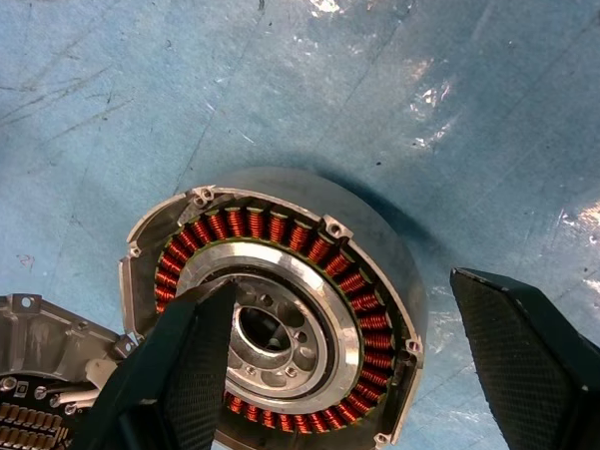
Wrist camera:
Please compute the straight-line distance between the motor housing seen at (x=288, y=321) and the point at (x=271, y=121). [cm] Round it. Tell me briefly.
Straight-line distance, the motor housing seen at (x=288, y=321) to the point at (x=271, y=121): 6 centimeters.
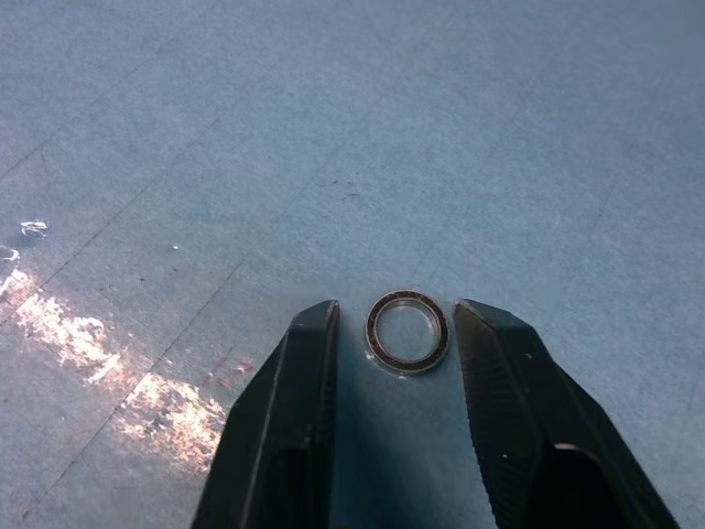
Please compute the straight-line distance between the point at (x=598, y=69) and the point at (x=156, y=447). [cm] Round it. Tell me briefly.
Straight-line distance, the point at (x=598, y=69) to the point at (x=156, y=447): 19 centimeters.
